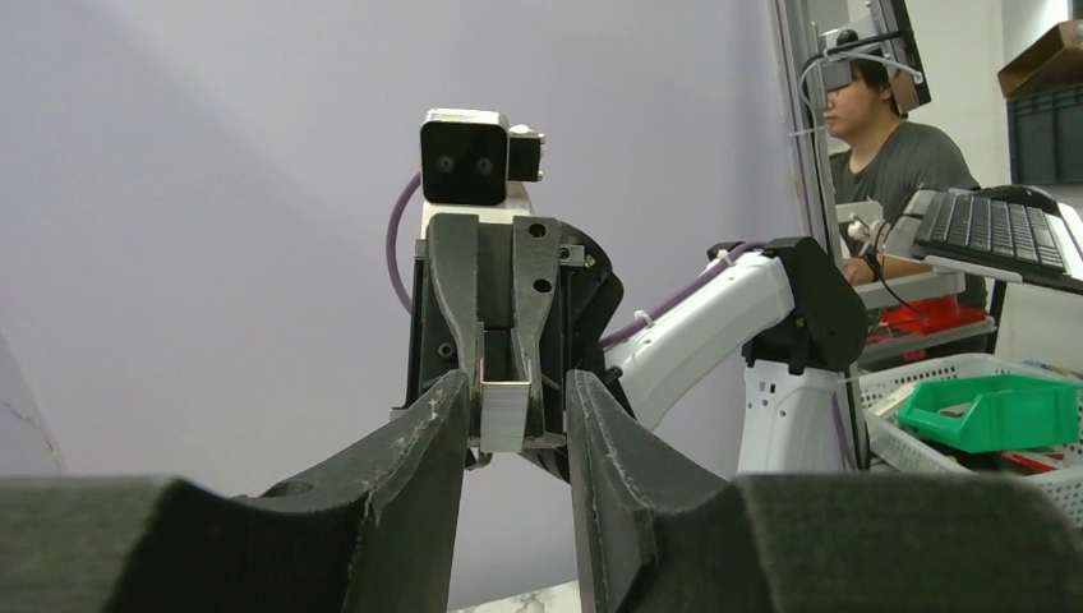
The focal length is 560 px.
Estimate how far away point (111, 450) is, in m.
0.72
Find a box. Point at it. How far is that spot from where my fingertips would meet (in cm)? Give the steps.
Where the fingertips would meet: at (519, 383), depth: about 14.9 cm
Box: at (1044, 70), depth: about 247.4 cm
Ahead = object depth - fingertip depth = 247.4 - 14.9 = 232.5 cm
Right of the fingertips: about 224.9 cm
Down from the fingertips: about -110.9 cm
Straight-line distance = sqrt(ahead^2 + right^2 + down^2) = sqrt(232.5^2 + 224.9^2 + (-110.9)^2) = 342.0 cm
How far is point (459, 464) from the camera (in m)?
0.12
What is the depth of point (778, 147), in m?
0.72
